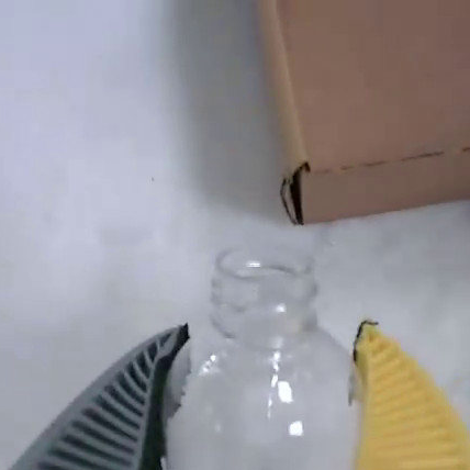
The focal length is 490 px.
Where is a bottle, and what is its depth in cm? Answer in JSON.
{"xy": [263, 427], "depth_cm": 12.6}
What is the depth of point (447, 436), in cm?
11.5
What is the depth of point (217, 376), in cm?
13.2
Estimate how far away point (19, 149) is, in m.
0.198
